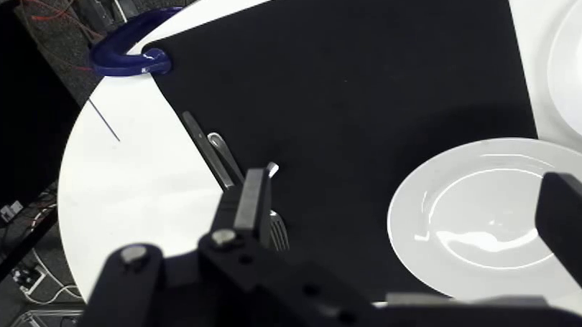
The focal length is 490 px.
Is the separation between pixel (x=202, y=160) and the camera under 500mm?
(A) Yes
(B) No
B
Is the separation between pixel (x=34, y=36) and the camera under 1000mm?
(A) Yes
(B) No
B
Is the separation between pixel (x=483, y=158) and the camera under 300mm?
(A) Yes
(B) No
B
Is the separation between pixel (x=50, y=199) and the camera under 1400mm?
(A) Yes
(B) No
B
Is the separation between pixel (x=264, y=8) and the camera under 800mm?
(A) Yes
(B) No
A
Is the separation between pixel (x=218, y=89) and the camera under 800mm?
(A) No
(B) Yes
B
